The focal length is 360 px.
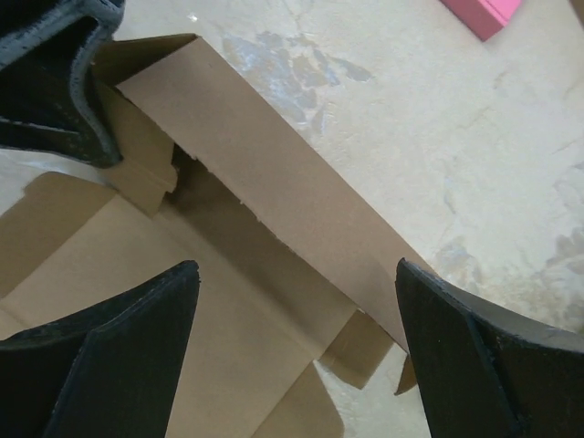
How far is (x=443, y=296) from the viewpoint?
10.1cm

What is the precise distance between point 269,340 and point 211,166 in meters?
0.143

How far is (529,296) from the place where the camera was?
303 millimetres

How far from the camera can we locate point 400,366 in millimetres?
266

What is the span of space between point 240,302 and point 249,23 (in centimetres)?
20.3

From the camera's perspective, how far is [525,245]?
30.7 cm

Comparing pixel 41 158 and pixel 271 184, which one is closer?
pixel 271 184

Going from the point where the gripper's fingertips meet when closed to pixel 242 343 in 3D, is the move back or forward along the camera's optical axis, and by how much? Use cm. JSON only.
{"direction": "forward", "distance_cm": 8.9}

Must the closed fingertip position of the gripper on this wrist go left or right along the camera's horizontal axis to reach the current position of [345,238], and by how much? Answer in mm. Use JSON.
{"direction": "right", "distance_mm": 23}

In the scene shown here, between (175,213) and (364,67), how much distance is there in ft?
0.608

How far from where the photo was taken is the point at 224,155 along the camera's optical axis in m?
0.147

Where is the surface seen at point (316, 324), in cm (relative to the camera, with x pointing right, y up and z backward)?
(1.2, -7.0, -25.3)

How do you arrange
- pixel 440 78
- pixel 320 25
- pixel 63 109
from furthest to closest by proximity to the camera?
pixel 440 78 > pixel 320 25 > pixel 63 109

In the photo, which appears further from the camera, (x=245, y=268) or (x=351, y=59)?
(x=351, y=59)

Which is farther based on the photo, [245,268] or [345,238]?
[245,268]

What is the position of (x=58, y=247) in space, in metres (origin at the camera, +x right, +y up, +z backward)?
(-0.147, -0.014, -0.217)

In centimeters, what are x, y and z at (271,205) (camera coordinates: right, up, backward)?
(-1.2, 0.8, -15.2)

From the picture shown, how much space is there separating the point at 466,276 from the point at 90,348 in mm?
281

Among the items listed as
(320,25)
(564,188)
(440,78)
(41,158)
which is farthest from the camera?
(564,188)

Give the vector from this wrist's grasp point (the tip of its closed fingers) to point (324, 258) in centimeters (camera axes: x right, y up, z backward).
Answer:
(1.2, 0.3, -0.7)

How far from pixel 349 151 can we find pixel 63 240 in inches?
7.96

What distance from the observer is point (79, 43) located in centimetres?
9.5

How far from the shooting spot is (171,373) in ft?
0.383

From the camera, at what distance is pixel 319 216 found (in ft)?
0.533

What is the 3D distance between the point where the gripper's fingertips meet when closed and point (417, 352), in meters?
0.056

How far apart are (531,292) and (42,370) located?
34.5cm

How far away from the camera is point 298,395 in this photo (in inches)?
9.60
